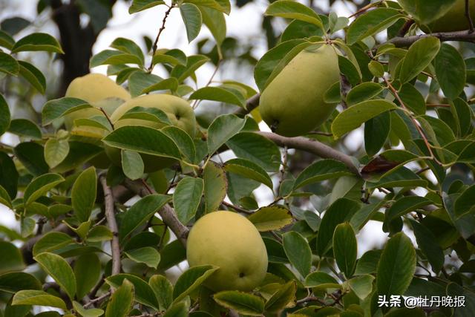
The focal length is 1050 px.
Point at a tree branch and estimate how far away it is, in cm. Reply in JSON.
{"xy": [312, 148], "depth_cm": 144.2}
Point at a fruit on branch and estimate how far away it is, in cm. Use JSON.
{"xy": [300, 92], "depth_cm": 121.0}
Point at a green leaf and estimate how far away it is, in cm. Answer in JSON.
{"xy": [143, 141], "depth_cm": 117.1}
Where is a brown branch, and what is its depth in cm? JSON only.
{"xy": [111, 226], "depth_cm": 131.0}
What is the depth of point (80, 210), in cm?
127.5
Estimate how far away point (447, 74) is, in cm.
119.8
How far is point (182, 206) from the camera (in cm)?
114.5
